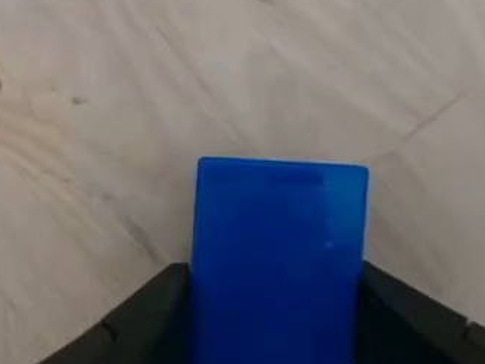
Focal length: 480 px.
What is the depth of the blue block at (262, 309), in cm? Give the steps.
Actual span ≈ 3.2 cm
Edge pixels: (191, 305), (355, 315)
Apparent span = √((355 − 191)² + (315 − 305)²) = 164 px
Depth = focal length × actual span / apparent span = 480 × 3.2 / 164 = 9.4 cm
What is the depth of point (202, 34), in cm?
10.8
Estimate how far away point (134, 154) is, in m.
0.108
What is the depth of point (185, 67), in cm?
10.8
